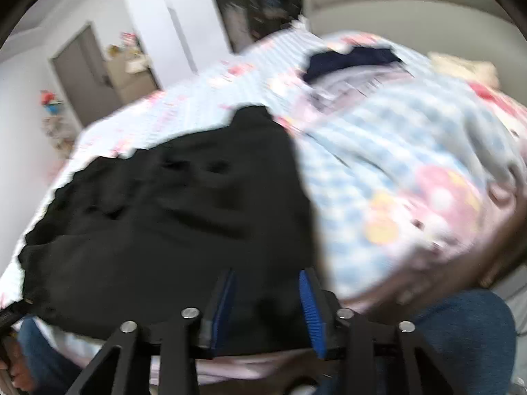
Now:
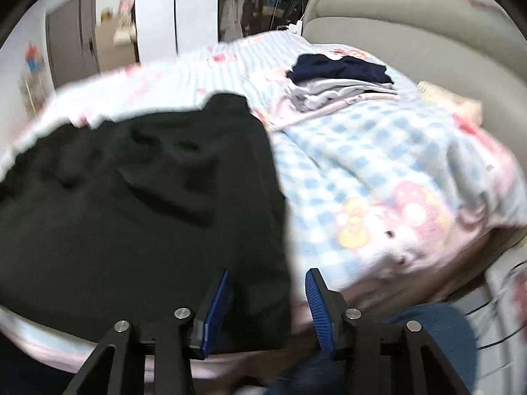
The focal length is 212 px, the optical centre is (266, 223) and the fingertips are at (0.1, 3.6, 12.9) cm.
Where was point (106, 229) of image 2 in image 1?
[150, 250]
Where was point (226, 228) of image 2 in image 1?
[256, 238]
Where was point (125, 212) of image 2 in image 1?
[165, 233]
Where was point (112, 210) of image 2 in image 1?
[157, 233]
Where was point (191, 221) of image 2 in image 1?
[227, 236]
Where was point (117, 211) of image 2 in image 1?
[161, 234]
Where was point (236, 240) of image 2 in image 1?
[265, 248]
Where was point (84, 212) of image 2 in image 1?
[131, 238]
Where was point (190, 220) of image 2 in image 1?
[226, 235]
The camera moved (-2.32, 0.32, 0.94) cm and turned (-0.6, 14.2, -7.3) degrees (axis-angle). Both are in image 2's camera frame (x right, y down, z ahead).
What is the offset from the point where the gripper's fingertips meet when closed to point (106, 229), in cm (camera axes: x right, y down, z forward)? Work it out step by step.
Match in image 1: (150, 250)
Lens distortion: too large to triangulate
Estimated depth ≈ 16.2 cm
Right of the camera ≈ -15.5 cm
Down from the camera ≈ 0.6 cm
Offset = (right, down, depth) − fingertips = (-15.5, 0.6, 16.2) − (0.1, 3.6, 12.9) = (-15.6, -3.0, 3.3) cm
Between the fingers? no
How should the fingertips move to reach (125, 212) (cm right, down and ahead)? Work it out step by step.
Match in image 1: (165, 233)
Lens distortion: too large to triangulate
Estimated depth ≈ 17.5 cm
Right of the camera ≈ -13.8 cm
Down from the camera ≈ -1.1 cm
Offset = (right, down, depth) − fingertips = (-13.8, -1.1, 17.5) − (0.1, 3.6, 12.9) = (-13.9, -4.7, 4.6) cm
Between the fingers? no
